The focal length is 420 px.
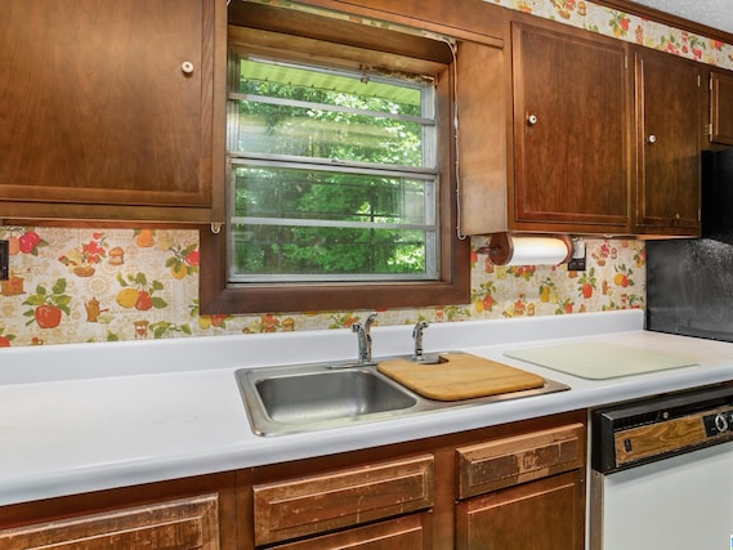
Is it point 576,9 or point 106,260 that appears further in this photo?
point 576,9

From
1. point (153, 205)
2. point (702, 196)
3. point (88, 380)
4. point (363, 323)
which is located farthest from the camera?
point (702, 196)

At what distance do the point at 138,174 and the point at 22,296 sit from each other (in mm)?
572

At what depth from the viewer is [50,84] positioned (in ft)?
3.07

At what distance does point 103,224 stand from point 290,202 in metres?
0.64

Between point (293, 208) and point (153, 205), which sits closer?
point (153, 205)

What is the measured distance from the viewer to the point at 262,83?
162 centimetres

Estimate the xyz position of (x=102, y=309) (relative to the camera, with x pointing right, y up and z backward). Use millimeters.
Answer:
(-807, -106, -1279)

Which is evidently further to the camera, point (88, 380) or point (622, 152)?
point (622, 152)

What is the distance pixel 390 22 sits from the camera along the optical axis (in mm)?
1316

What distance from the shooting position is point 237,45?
154 centimetres

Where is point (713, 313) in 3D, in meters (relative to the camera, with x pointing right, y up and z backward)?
(1.50, -0.17, -1.87)

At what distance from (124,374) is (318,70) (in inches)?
51.4

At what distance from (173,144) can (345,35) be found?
89 cm

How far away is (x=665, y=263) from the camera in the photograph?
2073 millimetres

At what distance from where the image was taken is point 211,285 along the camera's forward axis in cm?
137

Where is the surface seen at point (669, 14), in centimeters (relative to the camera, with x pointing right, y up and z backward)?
(146, 126, -208)

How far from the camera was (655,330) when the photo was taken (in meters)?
2.13

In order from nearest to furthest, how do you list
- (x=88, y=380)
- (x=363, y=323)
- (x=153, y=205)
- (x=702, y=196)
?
(x=153, y=205) → (x=88, y=380) → (x=363, y=323) → (x=702, y=196)

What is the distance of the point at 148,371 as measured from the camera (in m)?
1.30

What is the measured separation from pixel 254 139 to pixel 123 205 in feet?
2.29

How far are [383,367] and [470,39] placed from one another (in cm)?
114

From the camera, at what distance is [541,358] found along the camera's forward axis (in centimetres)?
153
